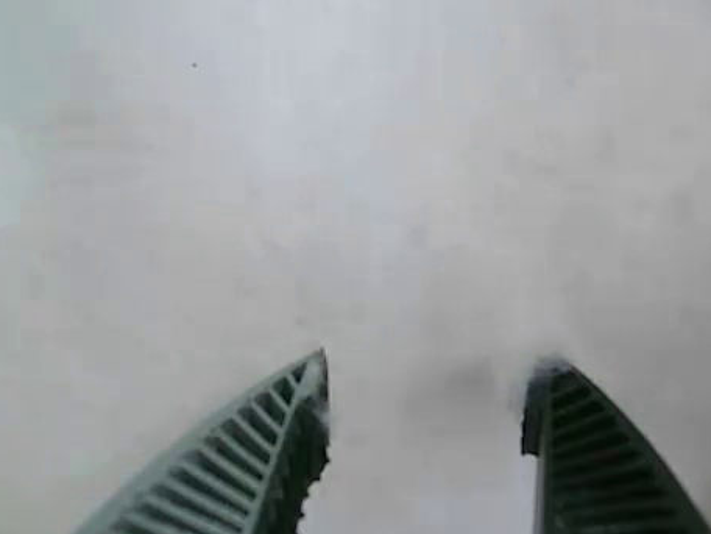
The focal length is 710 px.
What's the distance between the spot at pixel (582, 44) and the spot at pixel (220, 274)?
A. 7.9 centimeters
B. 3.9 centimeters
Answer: A.
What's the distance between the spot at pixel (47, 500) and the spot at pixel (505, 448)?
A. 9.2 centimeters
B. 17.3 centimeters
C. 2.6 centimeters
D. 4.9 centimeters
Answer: A.
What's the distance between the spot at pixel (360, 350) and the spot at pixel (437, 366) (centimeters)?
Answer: 1.5 centimeters
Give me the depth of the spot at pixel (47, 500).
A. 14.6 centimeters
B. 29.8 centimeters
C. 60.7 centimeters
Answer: A.
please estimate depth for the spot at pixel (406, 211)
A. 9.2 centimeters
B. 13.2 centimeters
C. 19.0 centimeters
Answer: B.
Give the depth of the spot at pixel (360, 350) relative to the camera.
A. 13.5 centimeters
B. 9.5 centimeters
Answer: A.
